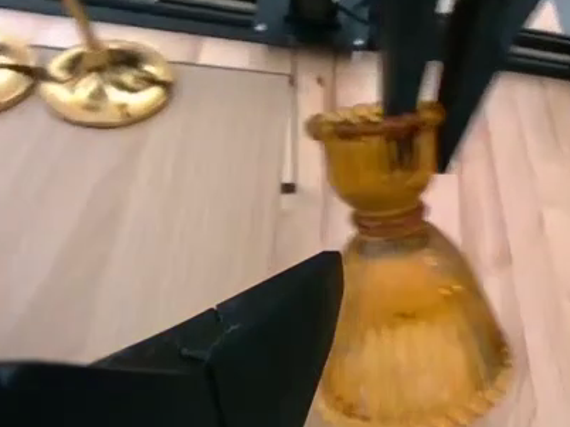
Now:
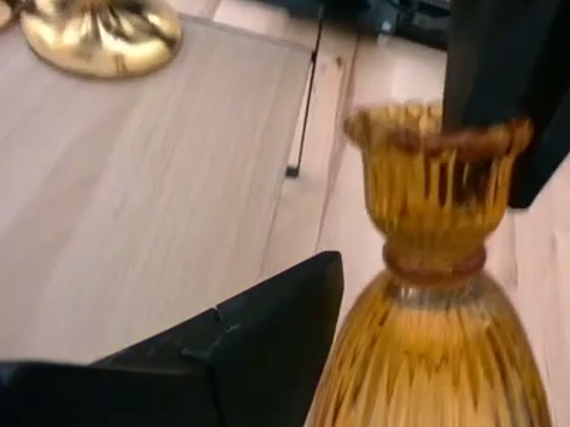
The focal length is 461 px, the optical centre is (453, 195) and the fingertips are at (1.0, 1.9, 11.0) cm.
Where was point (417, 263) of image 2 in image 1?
[374, 222]
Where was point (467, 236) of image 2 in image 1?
[406, 195]
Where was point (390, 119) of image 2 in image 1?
[339, 117]
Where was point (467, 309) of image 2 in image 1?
[418, 254]
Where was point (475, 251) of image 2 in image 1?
[416, 206]
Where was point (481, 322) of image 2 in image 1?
[432, 263]
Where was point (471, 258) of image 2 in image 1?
[413, 212]
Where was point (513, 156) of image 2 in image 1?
[432, 130]
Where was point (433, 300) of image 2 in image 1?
[390, 249]
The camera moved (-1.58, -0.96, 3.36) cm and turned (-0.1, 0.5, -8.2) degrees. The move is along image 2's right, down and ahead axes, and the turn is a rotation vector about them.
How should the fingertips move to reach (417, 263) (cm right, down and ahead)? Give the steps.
In image 1: (374, 222)
Lens distortion: small
With the camera's turn undone = (374, 222) rotated by (0.1, -0.5, 8.2) degrees = (367, 209)
Disparity in y = 209 - 263 = -54 px
Pixels from centre = 209 - 195 = 14 px
Depth = (focal length * move down - pixels from centre * move ahead) / disparity = (461 * (-0.96) - 14 * 3.36) / (-54) = (-442.56 - 47.04) / (-54) = -489.6 / (-54) = 9.1 cm
Right of the camera = (x - centre x) * depth / focal length = (417 - 453) * 9.1 / 461 = -0.7 cm
Down from the camera = (y - centre y) * depth / focal length = (263 - 195) * 9.1 / 461 = 1.3 cm
Offset = (right, down, depth) - fingertips = (-0.7, 1.3, 9.1) - (1.0, 1.9, 11.0) = (-1.7, -0.6, -1.9) cm
Would closing now pinch that exact spot? maybe
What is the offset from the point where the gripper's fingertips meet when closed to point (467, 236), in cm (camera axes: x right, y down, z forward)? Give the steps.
In image 1: (406, 195)
Lens distortion: small
With the camera's turn undone = (406, 195) rotated by (0.1, -0.5, 8.2) degrees = (402, 187)
Disparity in x = 402 - 467 = -65 px
Pixels from centre = 402 - 453 = -51 px
Depth = (focal length * move right - pixels from centre * move ahead) / disparity = (461 * (-1.58) - (-51) * 3.36) / (-65) = (-728.38 - (-171.36)) / (-65) = -557.02 / (-65) = 8.6 cm
Right of the camera = (x - centre x) * depth / focal length = (467 - 453) * 8.6 / 461 = 0.3 cm
Down from the camera = (y - centre y) * depth / focal length = (236 - 195) * 8.6 / 461 = 0.8 cm
Offset = (right, down, depth) - fingertips = (0.3, 0.8, 8.6) - (1.0, 1.9, 11.0) = (-0.7, -1.1, -2.4) cm
Would closing now pinch that exact spot? no
